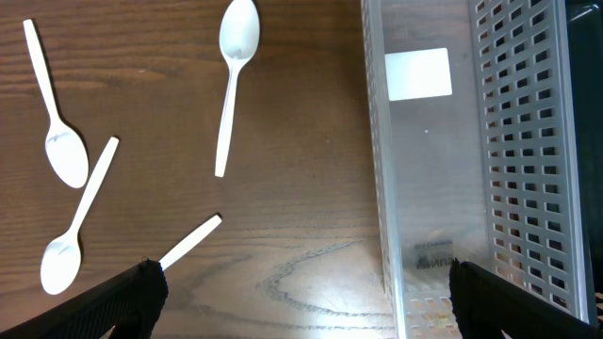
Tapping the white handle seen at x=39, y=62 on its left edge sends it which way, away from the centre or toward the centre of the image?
Toward the centre
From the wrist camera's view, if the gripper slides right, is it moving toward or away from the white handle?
Away from
